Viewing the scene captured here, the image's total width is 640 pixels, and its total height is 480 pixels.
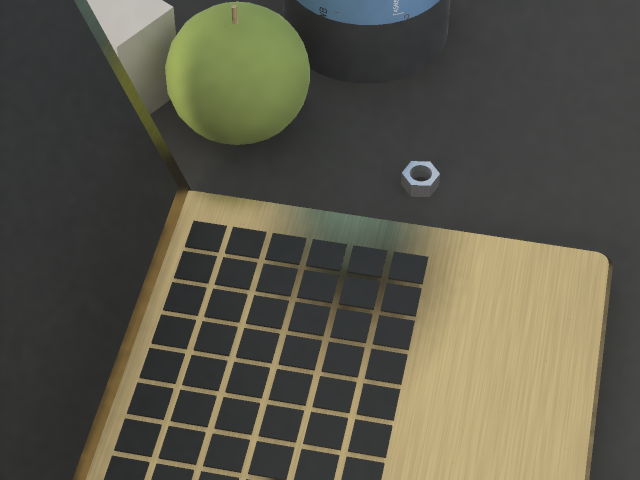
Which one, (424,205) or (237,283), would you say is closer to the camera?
(237,283)

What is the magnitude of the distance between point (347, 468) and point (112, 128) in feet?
0.59

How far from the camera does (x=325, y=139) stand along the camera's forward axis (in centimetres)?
79.3

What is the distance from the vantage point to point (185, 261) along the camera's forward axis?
0.72m

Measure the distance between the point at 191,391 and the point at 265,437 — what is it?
0.129 ft

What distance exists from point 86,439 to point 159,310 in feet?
0.26

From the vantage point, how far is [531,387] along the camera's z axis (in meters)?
0.68

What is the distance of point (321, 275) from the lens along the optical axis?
0.72 m

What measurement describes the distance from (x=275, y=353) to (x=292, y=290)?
0.04 metres

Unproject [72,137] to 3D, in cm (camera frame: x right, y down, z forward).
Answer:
(-10.3, -4.3, 65.8)

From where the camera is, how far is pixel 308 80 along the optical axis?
0.77 meters

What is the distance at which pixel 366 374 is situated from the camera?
2.235 ft

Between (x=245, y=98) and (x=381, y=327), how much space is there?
131mm

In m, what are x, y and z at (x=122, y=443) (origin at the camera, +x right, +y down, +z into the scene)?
(-0.082, 0.085, 0.658)

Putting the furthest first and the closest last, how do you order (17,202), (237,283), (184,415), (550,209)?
(550,209)
(237,283)
(184,415)
(17,202)

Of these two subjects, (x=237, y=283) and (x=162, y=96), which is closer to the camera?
(x=237, y=283)

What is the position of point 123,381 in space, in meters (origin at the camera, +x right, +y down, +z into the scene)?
(-0.084, 0.061, 0.680)

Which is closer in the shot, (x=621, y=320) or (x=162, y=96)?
(x=621, y=320)

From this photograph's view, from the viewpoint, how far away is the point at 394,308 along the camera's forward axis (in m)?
0.70

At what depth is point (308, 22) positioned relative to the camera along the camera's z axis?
31.67 inches

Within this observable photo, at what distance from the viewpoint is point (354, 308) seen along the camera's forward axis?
0.71 metres

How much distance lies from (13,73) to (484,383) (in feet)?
0.78

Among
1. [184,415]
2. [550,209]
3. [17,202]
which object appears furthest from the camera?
[550,209]
